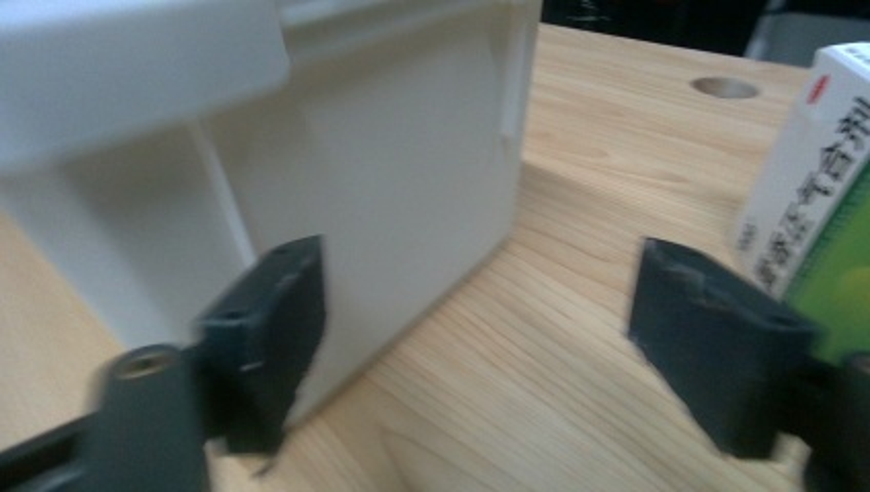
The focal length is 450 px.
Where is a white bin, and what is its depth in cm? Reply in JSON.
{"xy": [364, 158], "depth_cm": 11.9}
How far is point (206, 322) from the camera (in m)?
0.063
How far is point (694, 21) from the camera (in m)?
1.433
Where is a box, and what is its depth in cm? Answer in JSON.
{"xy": [801, 236], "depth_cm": 16.2}
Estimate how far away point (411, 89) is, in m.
0.121
